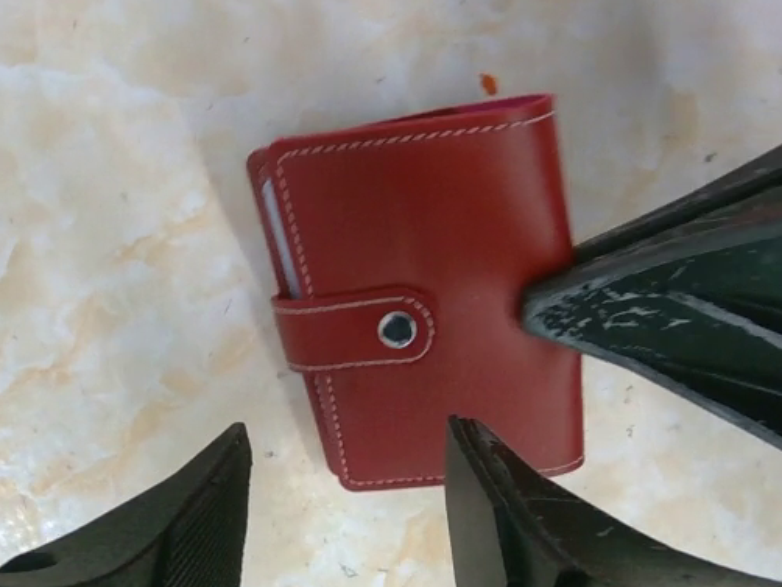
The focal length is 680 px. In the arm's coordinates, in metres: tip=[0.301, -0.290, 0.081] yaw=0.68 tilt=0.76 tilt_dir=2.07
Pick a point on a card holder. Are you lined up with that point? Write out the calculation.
Card holder: pixel (412, 204)
Going straight down, the gripper lands at: (333, 400)
Offset right in the image ≈ 0.015 m
Offset up in the image ≈ 0.052 m
Image right, in the arm's axes = (cos(yaw), sin(yaw)) = (cos(0.68), sin(0.68)) = (0.778, 0.629)
Image up, in the arm's axes = (-sin(yaw), cos(yaw)) = (-0.629, 0.778)
Move = offset right × image right + offset up × image up = 0.015 × (0.778, 0.629) + 0.052 × (-0.629, 0.778) = (-0.021, 0.050) m
Goal = tip + move = (0.301, -0.290) + (-0.021, 0.050) = (0.280, -0.240) m
Length of the move = √((-0.021)² + 0.050²) = 0.054 m
Lined up (within 0.02 m)? 0.054 ≥ 0.02, so no
